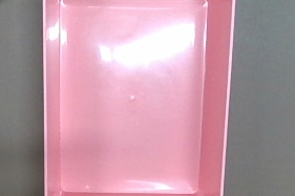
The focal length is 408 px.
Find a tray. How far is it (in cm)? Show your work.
Pixel: (50, 107)
Endpoints: (44, 96), (228, 97)
Size in pixels = √((228 − 44)² + (97 − 96)²) = 184 px
Physical size ≈ 24.3 cm
Depth = focal length × physical size / size in pixels = 408 × 24.3 / 184 = 53.9 cm
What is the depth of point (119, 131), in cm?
63.3
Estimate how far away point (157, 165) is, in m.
0.641
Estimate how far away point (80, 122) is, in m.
0.632
